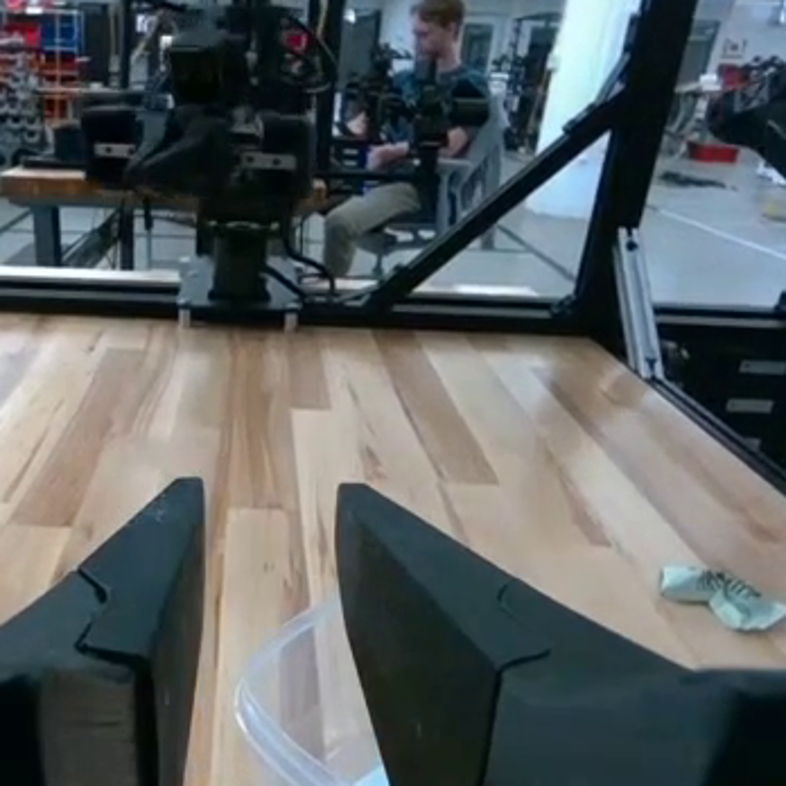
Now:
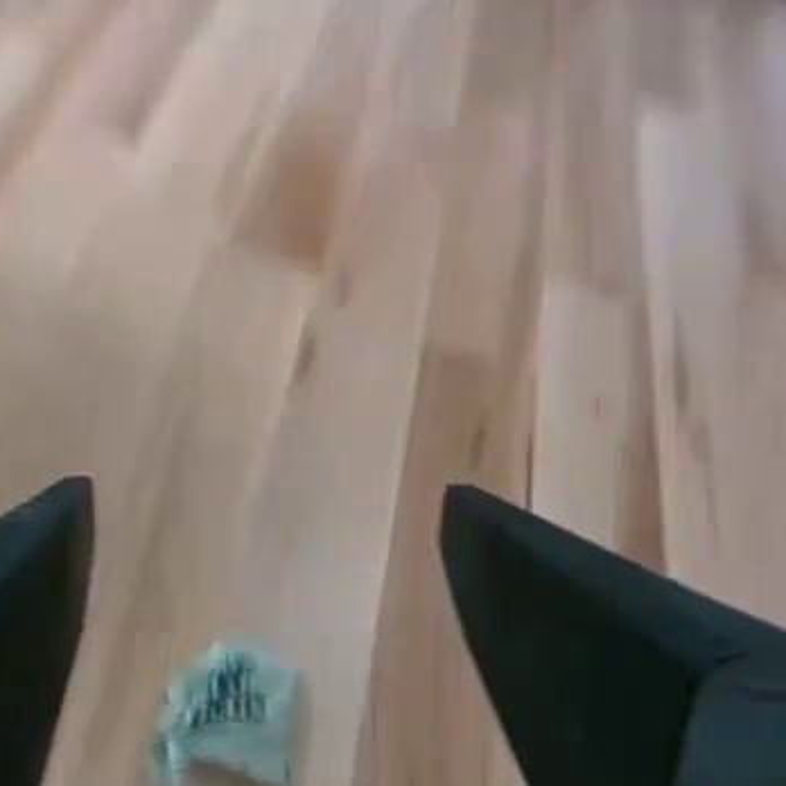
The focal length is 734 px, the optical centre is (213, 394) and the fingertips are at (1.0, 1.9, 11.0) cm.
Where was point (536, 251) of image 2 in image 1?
[224, 494]
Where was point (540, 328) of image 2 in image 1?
[226, 532]
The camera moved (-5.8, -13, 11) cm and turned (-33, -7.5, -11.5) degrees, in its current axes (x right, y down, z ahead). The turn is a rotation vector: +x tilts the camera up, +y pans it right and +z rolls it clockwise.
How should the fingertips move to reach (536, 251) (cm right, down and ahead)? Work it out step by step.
Match in image 1: (224, 494)
Lens distortion: small
Corrected for the turn = (224, 494) rotated by (33, 7.5, 11.5) degrees = (353, 60)
Disparity in y = 60 - 251 = -191 px
Pixels from centre = 60 - 394 = -334 px
Depth = (focal length * move down - pixels from centre * move ahead) / disparity = (734 * (-13) - (-334) * 11) / (-191) = (-9542 - (-3674)) / (-191) = -5868 / (-191) = 30.7 cm
Right of the camera = (x - centre x) * depth / focal length = (536 - 213) * 30.7 / 734 = 13.5 cm
Down from the camera = (y - centre y) * depth / focal length = (251 - 394) * 30.7 / 734 = -6.0 cm
Offset = (right, down, depth) - fingertips = (13.5, -6.0, 30.7) - (1.0, 1.9, 11.0) = (12.5, -7.9, 19.7) cm
Between the fingers? no
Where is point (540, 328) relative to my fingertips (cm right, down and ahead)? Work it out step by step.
Match in image 1: (226, 532)
Lens distortion: small
Corrected for the turn = (226, 532) rotated by (33, 7.5, 11.5) degrees = (344, 104)
Disparity in y = 104 - 328 = -224 px
Pixels from centre = 104 - 394 = -290 px
Depth = (focal length * move down - pixels from centre * move ahead) / disparity = (734 * (-13) - (-290) * 11) / (-224) = (-9542 - (-3190)) / (-224) = -6352 / (-224) = 28.4 cm
Right of the camera = (x - centre x) * depth / focal length = (540 - 213) * 28.4 / 734 = 12.7 cm
Down from the camera = (y - centre y) * depth / focal length = (328 - 394) * 28.4 / 734 = -2.6 cm
Offset = (right, down, depth) - fingertips = (12.7, -2.6, 28.4) - (1.0, 1.9, 11.0) = (11.7, -4.5, 17.4) cm
Between the fingers? no
